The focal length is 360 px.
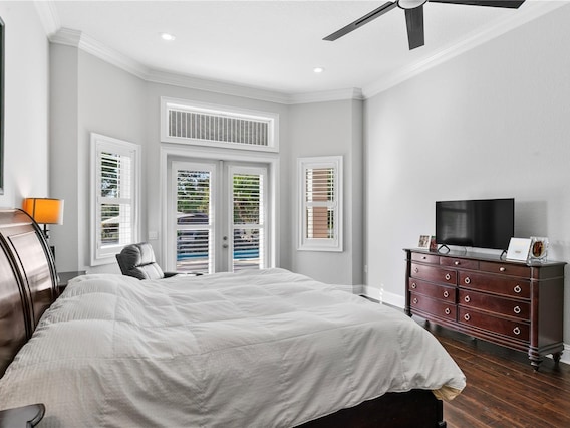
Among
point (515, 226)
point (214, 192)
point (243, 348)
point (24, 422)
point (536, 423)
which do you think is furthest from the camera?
point (214, 192)

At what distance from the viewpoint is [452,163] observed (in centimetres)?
428

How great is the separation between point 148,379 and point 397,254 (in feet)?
14.0

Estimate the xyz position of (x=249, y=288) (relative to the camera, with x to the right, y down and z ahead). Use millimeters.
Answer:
(-243, 514, 2504)

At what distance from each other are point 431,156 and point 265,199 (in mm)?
2613

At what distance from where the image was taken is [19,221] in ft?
6.93

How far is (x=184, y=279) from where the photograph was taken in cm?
294

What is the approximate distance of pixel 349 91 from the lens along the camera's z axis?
18.7 ft

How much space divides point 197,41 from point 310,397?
393 cm

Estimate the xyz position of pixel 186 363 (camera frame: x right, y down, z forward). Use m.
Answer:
(-0.39, 0.58, 1.43)

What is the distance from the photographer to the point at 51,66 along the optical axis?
3924 millimetres

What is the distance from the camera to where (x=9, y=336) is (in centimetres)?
144

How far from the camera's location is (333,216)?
580 cm

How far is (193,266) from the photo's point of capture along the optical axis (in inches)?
211

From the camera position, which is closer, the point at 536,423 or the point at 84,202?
the point at 536,423

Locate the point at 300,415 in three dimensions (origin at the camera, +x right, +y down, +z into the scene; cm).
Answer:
(7, 85, 152)

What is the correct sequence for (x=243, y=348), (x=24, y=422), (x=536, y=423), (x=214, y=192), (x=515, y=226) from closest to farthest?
1. (x=24, y=422)
2. (x=243, y=348)
3. (x=536, y=423)
4. (x=515, y=226)
5. (x=214, y=192)

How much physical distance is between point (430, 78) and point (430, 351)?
3.84 meters

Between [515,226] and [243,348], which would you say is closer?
[243,348]

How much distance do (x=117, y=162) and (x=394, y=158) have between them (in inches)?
146

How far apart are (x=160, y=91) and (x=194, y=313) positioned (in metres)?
4.09

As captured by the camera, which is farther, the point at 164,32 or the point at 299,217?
the point at 299,217

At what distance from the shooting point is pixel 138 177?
15.9 ft
